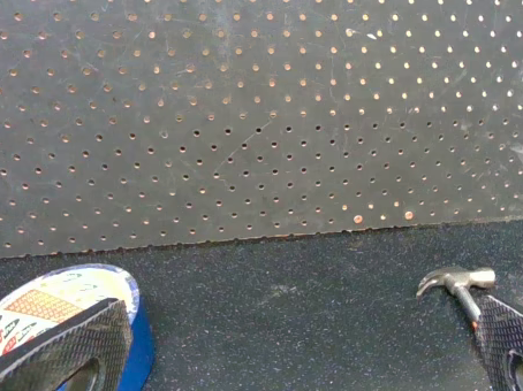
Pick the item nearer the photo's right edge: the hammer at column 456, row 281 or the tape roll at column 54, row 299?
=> the hammer
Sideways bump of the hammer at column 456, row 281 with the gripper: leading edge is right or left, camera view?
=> right
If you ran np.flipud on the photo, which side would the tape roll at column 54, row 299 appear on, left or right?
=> left
